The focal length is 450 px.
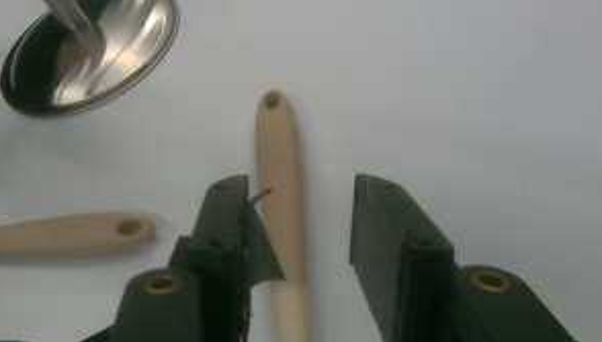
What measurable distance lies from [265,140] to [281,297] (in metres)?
0.087

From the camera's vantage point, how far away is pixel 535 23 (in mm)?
272

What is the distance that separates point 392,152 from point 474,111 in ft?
0.161

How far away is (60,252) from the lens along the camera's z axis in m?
0.229

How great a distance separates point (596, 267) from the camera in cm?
19.3

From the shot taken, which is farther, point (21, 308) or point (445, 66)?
point (445, 66)

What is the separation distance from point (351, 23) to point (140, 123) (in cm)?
15.2

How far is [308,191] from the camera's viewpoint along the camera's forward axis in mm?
233

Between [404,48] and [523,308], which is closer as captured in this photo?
[523,308]

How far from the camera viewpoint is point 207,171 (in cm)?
25.1

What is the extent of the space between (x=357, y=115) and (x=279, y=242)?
9.2cm

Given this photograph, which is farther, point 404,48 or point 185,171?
point 404,48

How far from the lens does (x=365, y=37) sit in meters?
0.288

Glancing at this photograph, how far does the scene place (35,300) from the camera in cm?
22.2

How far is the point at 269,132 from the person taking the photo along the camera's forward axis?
240mm

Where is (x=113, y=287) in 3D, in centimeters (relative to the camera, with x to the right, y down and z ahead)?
(-9.6, 6.0, 22.0)

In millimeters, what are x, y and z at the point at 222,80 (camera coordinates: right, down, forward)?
(-52, -59, 289)

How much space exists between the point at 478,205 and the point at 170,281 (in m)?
0.177

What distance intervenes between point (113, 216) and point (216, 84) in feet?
0.353

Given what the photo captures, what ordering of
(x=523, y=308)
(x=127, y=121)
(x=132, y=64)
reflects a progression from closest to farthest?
(x=523, y=308) → (x=127, y=121) → (x=132, y=64)

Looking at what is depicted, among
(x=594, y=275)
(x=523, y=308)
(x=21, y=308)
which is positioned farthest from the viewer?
(x=21, y=308)

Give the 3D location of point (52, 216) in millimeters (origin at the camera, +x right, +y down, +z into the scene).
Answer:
(-148, 27, 251)

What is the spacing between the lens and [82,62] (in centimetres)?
31.4
